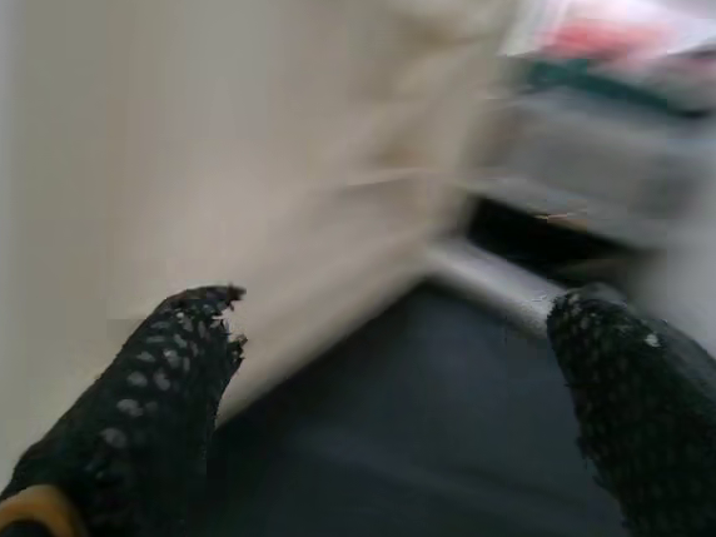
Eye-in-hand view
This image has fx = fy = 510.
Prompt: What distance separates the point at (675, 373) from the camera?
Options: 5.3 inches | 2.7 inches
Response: 2.7 inches

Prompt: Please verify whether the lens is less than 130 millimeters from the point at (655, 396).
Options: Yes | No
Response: Yes

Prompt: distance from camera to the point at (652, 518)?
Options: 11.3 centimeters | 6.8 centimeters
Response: 6.8 centimeters

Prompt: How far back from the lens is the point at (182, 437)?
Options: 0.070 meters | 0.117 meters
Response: 0.070 meters

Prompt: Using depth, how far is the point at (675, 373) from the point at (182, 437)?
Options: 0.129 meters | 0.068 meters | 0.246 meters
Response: 0.068 meters

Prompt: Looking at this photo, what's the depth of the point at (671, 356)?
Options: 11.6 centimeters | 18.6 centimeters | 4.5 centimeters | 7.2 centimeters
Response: 7.2 centimeters

